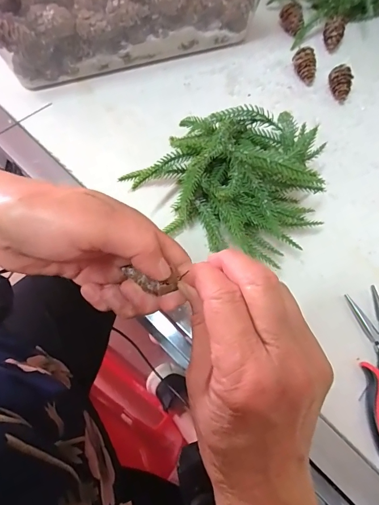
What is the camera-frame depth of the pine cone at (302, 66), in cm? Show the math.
Opposite edges: (300, 47), (309, 86)
Real size across the line of sight: about 4.1 cm
Size in the image = sqrt((309 - 300)^2 + (86 - 47)^2) = 40 px
Focal length: about 360 px
Distance = focal length * real size / size in the image = 360 * 4.1 / 40 = 36.9 cm
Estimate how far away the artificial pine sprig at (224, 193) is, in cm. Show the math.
Opposite edges: (119, 180), (323, 180)
Real size across the line of sight: about 17.1 cm
Size in the image = 323 - 119 = 204 px
Distance = focal length * real size / size in the image = 360 * 17.1 / 204 = 30.2 cm
